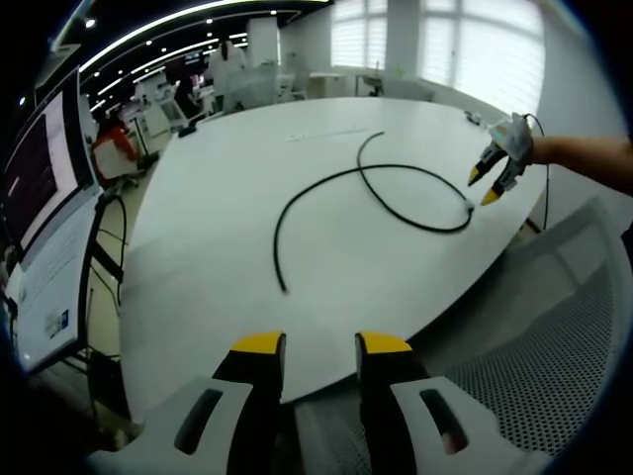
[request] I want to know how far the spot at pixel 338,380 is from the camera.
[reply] 18.5 centimeters
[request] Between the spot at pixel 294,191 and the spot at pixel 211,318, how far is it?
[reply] 27.2 centimeters
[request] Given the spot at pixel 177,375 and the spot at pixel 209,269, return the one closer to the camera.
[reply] the spot at pixel 177,375
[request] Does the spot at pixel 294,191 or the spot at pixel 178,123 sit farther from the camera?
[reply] the spot at pixel 178,123
